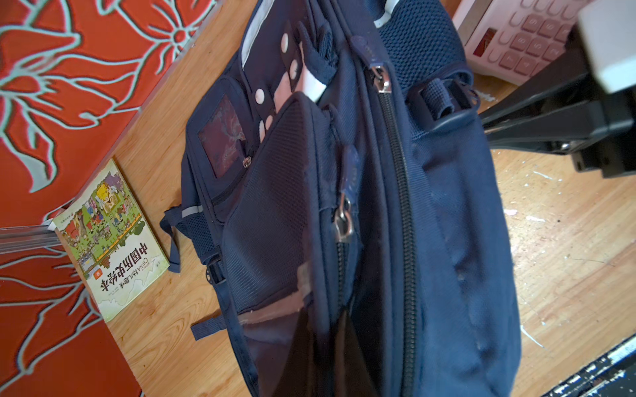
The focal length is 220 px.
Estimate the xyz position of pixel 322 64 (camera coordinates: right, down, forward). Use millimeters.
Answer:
(0, -75, 140)

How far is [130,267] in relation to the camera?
420 mm

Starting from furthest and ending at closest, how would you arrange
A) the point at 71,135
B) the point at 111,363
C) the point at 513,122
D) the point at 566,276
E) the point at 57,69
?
1. the point at 111,363
2. the point at 71,135
3. the point at 57,69
4. the point at 566,276
5. the point at 513,122

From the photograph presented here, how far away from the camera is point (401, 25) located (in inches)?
6.27

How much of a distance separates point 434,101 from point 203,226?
0.345 m

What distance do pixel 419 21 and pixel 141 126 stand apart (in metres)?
0.499

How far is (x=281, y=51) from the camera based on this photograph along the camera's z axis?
194mm

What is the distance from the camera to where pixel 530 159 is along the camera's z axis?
0.278m

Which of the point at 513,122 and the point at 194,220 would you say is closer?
the point at 513,122

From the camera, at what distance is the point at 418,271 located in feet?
0.300

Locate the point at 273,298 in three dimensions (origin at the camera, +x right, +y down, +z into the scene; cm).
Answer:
(-3.0, 6.1, 13.6)

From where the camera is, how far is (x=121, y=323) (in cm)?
43.5

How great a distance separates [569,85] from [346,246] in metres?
0.179

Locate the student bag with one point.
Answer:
(447, 241)

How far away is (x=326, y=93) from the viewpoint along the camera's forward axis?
0.451 ft

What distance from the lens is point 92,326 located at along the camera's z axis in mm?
467

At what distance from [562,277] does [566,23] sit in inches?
10.69

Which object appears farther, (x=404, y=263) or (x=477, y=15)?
(x=477, y=15)
